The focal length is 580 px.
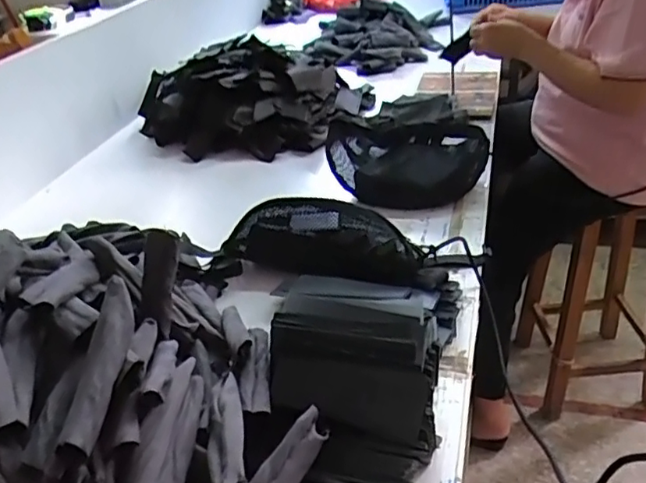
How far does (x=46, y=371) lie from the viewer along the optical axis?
491 mm

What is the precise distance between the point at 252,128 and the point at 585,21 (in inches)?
26.31

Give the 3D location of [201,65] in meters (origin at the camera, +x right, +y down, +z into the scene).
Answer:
(-0.252, -0.366, 1.198)

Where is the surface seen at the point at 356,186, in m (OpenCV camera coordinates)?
(0.056, -0.093, 0.972)

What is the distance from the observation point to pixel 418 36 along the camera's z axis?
63.50 inches

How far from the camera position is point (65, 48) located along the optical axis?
1346 mm

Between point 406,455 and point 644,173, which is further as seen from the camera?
point 644,173

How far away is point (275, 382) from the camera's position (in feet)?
1.884

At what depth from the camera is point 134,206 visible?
1173 mm

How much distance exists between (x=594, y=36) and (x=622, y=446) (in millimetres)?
1002

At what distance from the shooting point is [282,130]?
1.165 m

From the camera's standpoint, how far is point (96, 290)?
0.582 m

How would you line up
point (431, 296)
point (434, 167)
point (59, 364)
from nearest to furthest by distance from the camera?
point (59, 364), point (431, 296), point (434, 167)

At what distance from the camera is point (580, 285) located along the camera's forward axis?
1379mm

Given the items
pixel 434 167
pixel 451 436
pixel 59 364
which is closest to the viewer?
pixel 59 364

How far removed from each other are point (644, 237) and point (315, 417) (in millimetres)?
1584

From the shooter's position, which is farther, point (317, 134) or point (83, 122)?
point (83, 122)

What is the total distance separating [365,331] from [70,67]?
3.558ft

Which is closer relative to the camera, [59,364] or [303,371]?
[59,364]

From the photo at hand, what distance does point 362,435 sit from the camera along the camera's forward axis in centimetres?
53.3

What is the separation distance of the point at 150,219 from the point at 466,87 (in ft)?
2.600

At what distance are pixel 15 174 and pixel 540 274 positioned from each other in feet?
4.360

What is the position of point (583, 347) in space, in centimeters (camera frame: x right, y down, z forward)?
(74.7, 30.5, 165.0)
